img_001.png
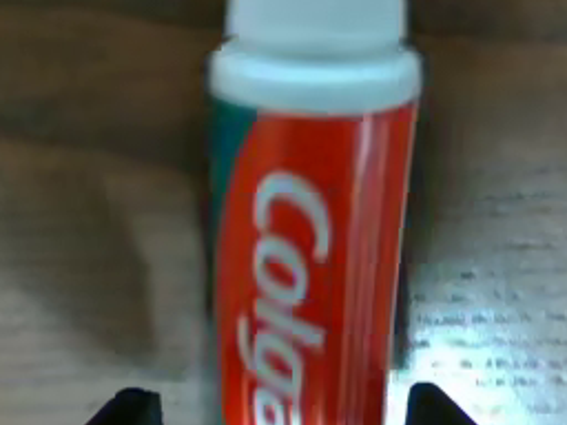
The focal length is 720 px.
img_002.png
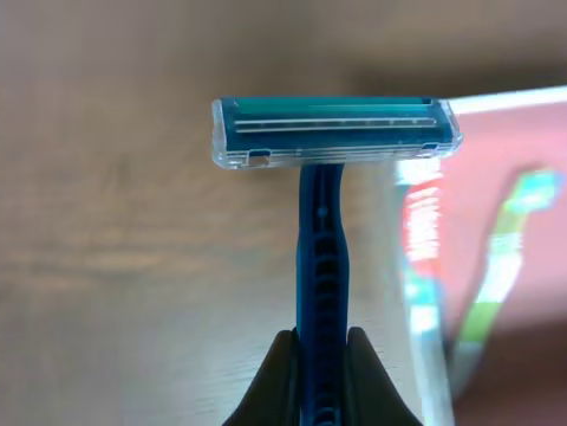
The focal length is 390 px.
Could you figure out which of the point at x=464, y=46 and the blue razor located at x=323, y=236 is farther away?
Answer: the point at x=464, y=46
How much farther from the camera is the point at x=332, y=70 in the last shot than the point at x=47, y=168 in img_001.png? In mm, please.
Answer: 196 millimeters
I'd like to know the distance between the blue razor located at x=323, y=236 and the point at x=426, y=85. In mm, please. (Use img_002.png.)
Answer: 260 millimeters
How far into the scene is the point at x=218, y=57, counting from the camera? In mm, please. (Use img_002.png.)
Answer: 288 millimeters
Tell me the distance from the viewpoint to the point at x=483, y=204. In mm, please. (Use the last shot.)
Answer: 281 millimeters
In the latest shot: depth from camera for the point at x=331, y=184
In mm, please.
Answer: 75 millimeters
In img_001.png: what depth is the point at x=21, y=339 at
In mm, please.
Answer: 105 millimeters
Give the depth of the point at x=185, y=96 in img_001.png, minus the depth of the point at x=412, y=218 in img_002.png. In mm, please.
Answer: -189 millimeters
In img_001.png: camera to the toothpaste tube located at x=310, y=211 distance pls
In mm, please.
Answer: 78 millimeters
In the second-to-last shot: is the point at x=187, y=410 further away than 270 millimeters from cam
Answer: no
